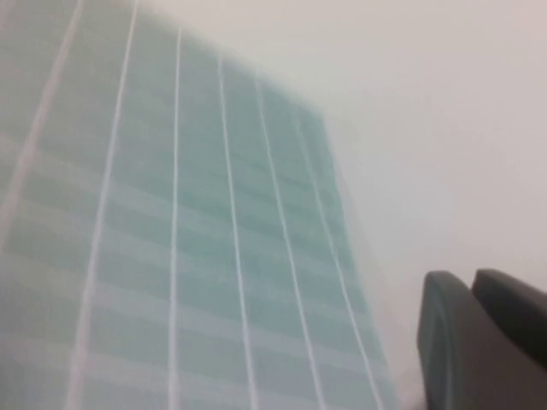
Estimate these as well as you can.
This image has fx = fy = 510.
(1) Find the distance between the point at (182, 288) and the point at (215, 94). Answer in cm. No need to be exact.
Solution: ~26 cm
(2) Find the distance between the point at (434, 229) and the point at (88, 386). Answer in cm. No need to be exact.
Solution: ~46 cm
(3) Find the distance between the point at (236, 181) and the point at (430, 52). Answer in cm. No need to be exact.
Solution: ~28 cm
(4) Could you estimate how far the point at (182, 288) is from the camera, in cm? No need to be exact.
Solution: ~32 cm
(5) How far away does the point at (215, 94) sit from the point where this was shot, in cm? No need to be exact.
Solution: ~52 cm
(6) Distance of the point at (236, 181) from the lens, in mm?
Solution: ~433 mm
